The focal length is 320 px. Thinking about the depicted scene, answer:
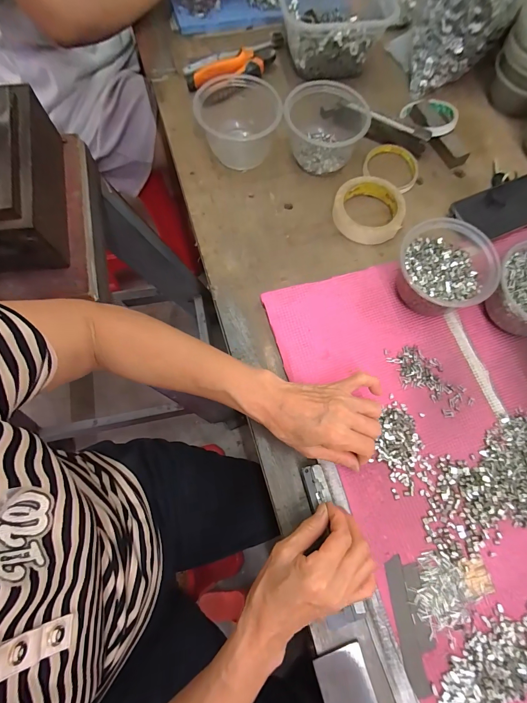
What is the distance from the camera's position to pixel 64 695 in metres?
0.207

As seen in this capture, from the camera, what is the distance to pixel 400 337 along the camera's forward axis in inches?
15.82

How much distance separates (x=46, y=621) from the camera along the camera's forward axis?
0.706 ft

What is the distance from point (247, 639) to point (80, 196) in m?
0.629

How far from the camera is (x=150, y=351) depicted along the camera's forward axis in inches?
12.94

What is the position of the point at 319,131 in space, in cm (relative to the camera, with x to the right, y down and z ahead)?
(8.8, -31.9, 52.7)

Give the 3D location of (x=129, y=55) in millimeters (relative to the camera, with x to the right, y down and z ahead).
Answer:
(-270, -595, 779)

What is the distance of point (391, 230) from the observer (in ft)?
1.503

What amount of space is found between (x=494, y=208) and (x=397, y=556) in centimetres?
61.2

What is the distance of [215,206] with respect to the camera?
49.0 centimetres

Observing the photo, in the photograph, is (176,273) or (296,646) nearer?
(296,646)

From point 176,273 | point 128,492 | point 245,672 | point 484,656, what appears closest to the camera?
point 245,672

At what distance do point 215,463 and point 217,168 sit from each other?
47.8 cm

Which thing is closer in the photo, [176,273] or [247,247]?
[247,247]

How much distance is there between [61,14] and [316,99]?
399mm

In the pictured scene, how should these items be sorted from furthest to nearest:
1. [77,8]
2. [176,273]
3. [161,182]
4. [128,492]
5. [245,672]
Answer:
[161,182] > [176,273] > [77,8] > [128,492] > [245,672]

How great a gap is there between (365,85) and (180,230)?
33.05 inches

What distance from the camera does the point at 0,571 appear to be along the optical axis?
0.622 feet

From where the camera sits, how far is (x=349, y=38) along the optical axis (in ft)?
1.777

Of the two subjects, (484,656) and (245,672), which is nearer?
(245,672)

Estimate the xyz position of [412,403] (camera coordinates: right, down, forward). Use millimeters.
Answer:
(181, 67, 366)

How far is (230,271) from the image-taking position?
0.451 meters

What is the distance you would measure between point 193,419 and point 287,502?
30.49 inches
